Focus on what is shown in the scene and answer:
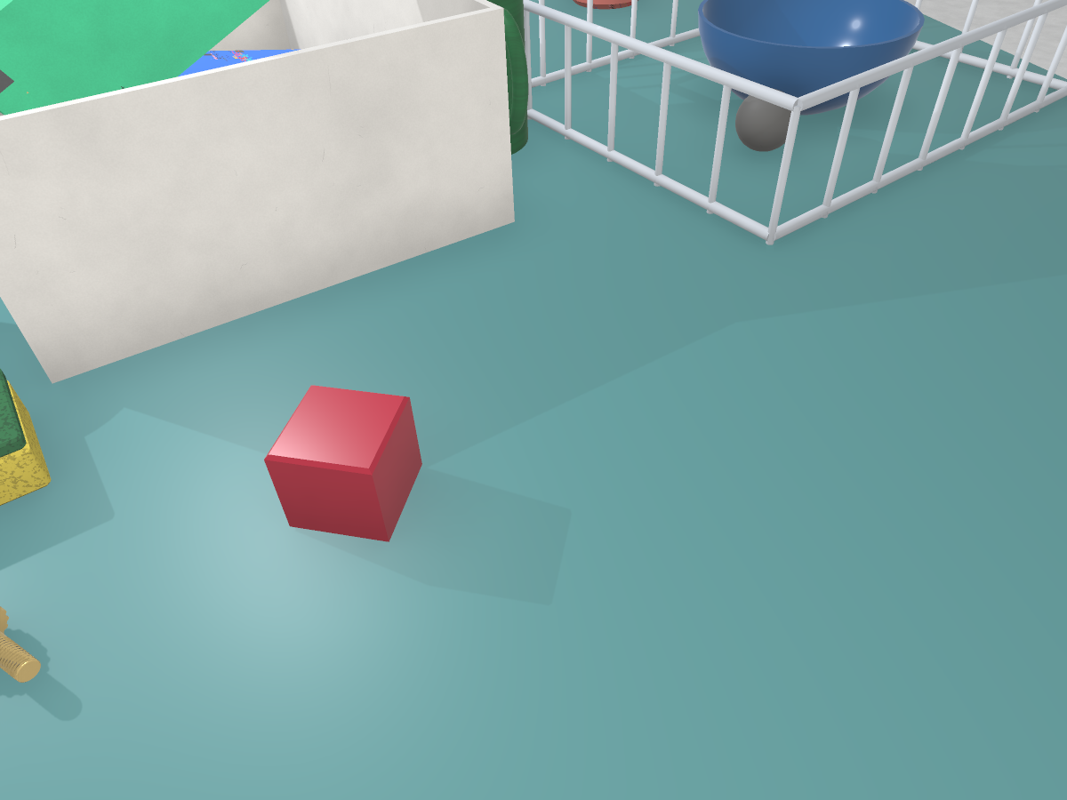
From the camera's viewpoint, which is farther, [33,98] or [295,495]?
[33,98]

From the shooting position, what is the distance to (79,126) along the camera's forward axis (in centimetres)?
31.6

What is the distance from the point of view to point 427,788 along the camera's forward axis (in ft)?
0.744

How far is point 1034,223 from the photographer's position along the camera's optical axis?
0.449 m

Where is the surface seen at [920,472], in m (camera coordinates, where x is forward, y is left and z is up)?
(0.311, -0.156, -0.029)

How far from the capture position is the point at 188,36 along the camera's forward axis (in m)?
0.383

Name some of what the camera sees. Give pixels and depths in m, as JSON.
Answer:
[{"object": "cube", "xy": [346, 462], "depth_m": 0.269}, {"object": "bolt", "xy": [15, 655], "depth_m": 0.248}]

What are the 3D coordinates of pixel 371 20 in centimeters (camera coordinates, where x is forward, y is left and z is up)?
(52.2, 10.9, 25.6)

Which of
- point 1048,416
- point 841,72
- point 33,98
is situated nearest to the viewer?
point 1048,416

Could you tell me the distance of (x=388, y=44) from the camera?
1.202 ft

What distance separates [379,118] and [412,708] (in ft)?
0.913

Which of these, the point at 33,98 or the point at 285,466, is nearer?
the point at 285,466

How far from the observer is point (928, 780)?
0.224 m

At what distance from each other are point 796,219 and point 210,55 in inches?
16.19

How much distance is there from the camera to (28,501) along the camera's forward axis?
1.030ft

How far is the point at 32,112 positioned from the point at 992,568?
402mm

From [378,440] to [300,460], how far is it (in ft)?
0.091

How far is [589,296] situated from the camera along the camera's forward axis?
16.09 inches
